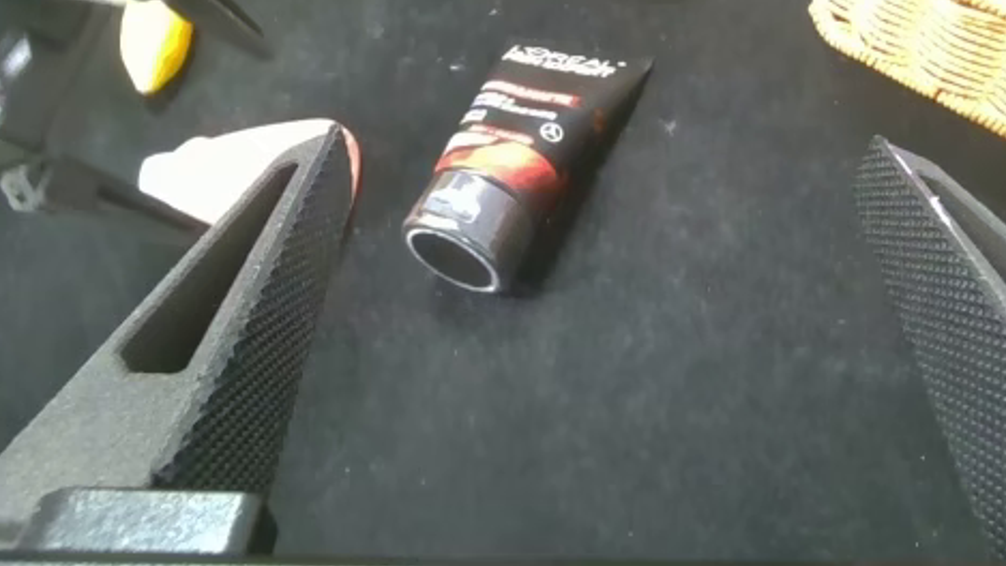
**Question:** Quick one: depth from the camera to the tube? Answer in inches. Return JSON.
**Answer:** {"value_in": 11.9}

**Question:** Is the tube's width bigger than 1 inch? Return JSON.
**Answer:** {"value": true}

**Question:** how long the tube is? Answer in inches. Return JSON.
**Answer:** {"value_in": 4.7}

